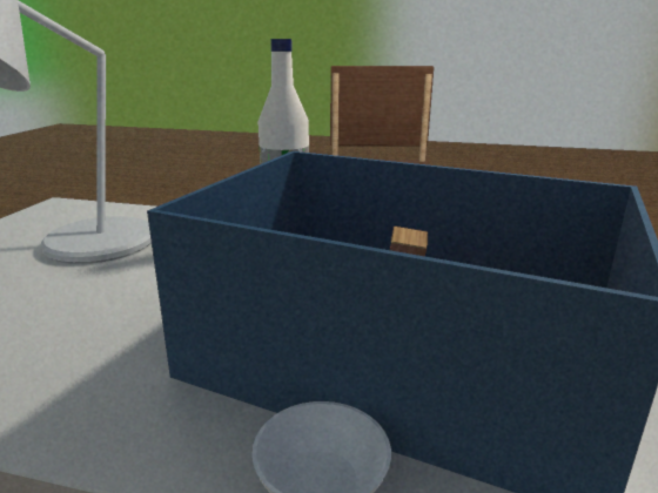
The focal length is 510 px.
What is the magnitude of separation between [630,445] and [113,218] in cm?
78.6

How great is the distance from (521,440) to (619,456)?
0.059 meters

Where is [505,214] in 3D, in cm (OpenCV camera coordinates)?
(19.2, -3.5, 55.5)

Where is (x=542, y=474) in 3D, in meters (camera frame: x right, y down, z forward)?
(0.148, 0.159, 0.355)

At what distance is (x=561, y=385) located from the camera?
1.071 feet

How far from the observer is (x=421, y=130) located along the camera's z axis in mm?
2162

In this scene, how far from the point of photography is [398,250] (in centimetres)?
49.4

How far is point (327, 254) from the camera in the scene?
364 millimetres

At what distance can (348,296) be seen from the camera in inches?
14.56

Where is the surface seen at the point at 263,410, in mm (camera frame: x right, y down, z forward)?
(-58, 145, 448)

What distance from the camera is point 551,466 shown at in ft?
1.148

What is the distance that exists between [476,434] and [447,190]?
0.288 metres

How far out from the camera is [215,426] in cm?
42.9

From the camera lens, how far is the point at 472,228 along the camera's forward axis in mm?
576

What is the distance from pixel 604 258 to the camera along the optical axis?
53.0 cm

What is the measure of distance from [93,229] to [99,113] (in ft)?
0.601

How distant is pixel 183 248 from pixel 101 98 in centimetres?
45.3
